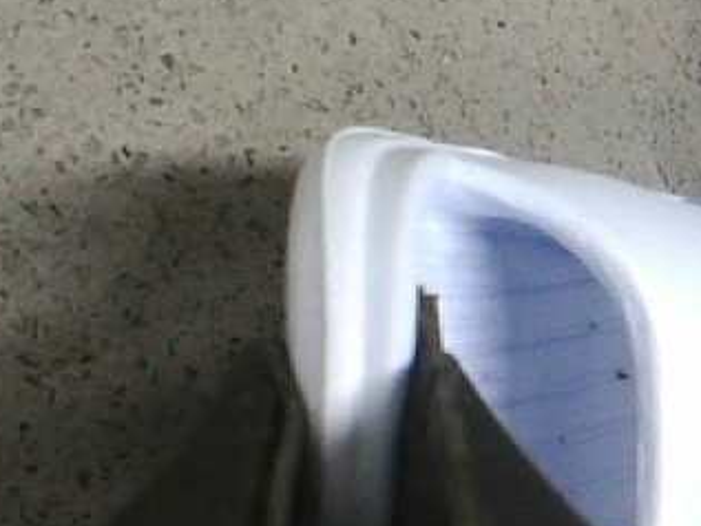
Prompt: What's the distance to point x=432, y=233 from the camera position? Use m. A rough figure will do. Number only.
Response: 0.16

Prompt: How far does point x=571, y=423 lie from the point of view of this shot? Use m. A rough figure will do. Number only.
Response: 0.17

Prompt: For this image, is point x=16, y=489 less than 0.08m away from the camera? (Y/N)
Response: N

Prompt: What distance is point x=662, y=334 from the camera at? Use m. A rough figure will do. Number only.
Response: 0.15

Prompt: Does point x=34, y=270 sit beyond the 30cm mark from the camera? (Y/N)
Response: N

